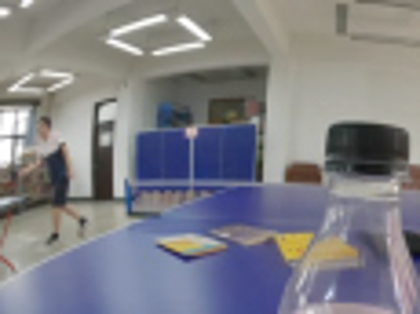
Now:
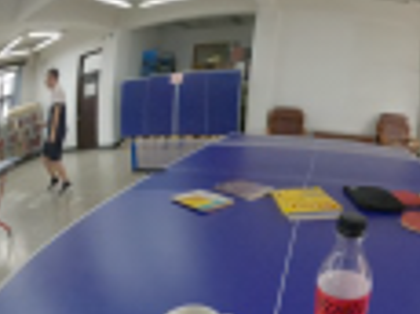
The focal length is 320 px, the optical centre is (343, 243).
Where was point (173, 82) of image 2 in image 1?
[188, 135]
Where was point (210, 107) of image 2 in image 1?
[226, 162]
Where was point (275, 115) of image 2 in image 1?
[292, 170]
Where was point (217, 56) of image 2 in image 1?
[233, 112]
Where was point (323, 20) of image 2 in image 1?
[336, 70]
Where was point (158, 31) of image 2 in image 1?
[173, 83]
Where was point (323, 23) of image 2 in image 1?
[336, 74]
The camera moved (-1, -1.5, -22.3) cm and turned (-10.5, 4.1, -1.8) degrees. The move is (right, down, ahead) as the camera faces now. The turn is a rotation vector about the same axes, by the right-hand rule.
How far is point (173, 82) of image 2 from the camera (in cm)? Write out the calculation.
In image 1: (188, 135)
Lens distortion: too large to triangulate
Estimated depth ~ 537.0 cm
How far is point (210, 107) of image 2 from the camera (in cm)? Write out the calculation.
In image 1: (226, 162)
Lens distortion: too large to triangulate
Estimated depth ~ 572.4 cm
